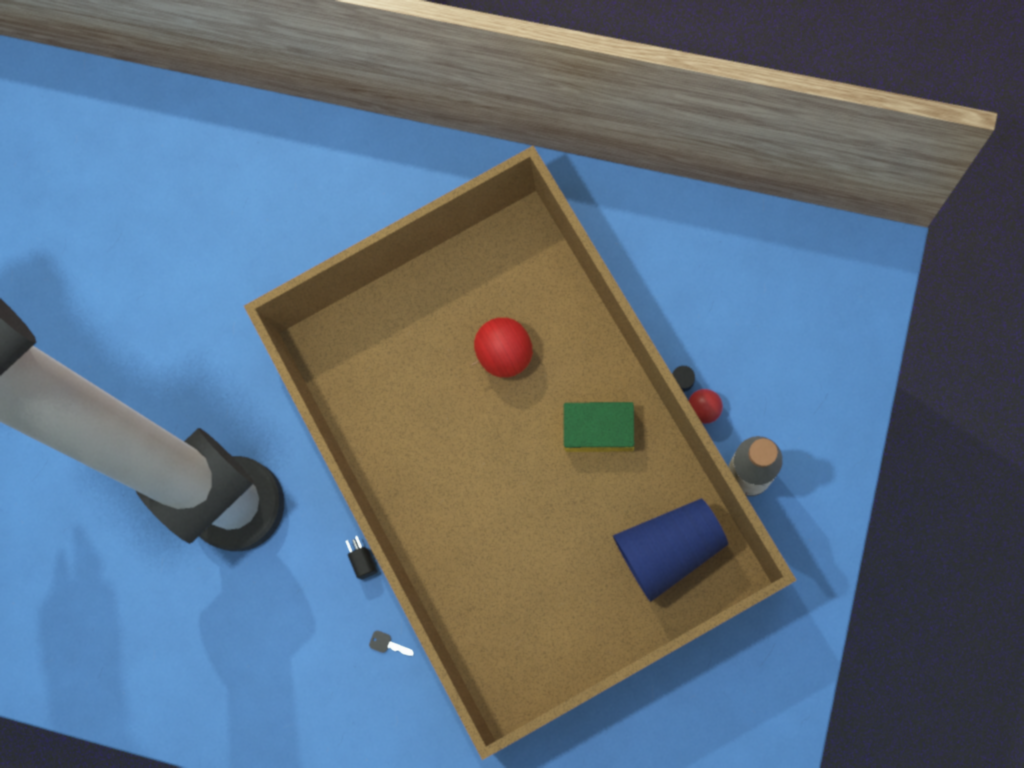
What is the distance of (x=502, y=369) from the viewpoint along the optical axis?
1.605m

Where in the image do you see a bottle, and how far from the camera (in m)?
(756,464), 1.452 m

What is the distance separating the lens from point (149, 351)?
1709 millimetres

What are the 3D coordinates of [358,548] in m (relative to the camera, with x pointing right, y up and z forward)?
(-0.186, -0.199, 1.598)

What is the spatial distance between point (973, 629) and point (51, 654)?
1554mm

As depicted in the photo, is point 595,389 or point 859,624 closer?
point 595,389

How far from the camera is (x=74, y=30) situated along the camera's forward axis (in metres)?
1.825

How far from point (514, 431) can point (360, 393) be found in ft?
0.664

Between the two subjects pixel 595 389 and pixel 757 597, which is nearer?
pixel 757 597

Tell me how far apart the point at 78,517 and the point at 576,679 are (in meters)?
0.659

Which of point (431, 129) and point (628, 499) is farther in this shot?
point (431, 129)

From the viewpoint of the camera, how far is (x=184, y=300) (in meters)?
1.720

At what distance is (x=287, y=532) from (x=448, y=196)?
46.1cm

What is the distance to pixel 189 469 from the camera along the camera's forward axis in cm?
138.4

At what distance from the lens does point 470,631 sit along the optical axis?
5.237 ft

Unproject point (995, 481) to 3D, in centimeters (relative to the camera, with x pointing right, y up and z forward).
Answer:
(87.3, -17.6, 238.3)

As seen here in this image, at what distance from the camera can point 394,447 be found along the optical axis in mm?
1653

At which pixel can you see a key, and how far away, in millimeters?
[385,643], 1601 millimeters

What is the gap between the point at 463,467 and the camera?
5.381 feet
